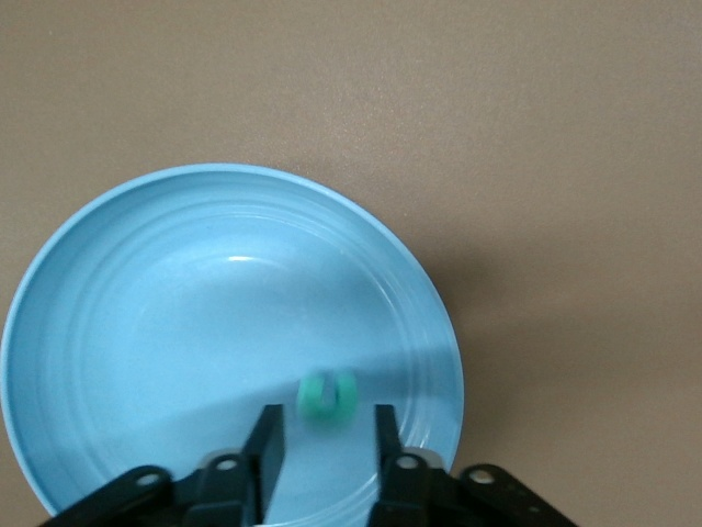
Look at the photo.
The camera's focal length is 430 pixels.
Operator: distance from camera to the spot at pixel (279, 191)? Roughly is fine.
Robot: 17 cm
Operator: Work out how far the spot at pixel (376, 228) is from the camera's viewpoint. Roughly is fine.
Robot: 17 cm
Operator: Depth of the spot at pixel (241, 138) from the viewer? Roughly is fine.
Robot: 19 cm
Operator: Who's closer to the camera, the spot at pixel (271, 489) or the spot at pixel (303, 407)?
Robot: the spot at pixel (271, 489)
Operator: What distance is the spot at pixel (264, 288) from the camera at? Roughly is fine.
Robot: 19 cm
